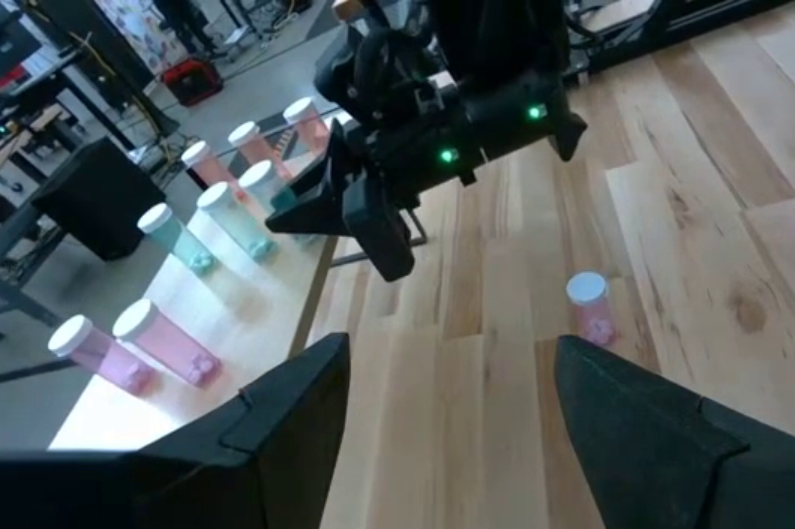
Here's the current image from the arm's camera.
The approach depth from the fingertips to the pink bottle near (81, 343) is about 17.1 cm.
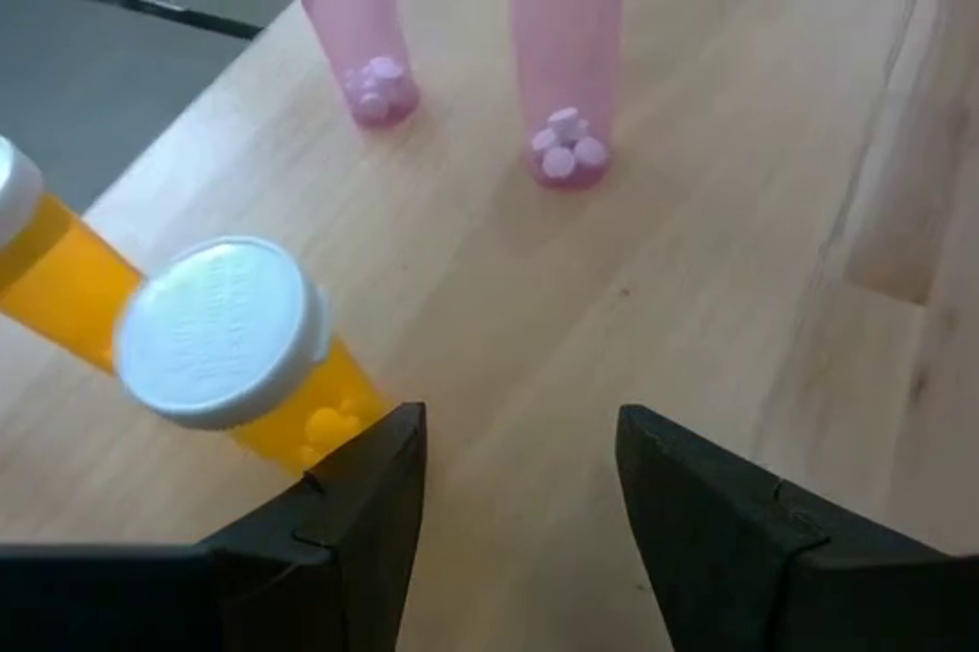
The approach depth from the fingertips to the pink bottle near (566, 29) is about 4.0 cm.
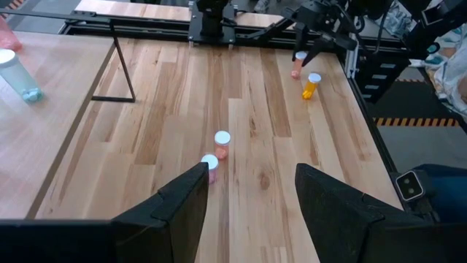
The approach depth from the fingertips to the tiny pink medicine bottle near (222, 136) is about 27.8 cm.
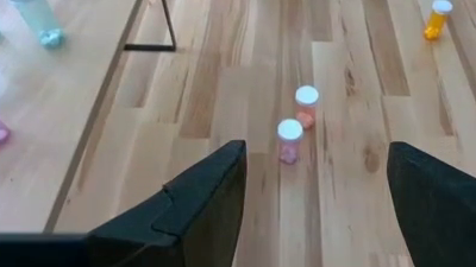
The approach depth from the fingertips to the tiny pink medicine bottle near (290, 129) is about 28.0 cm.
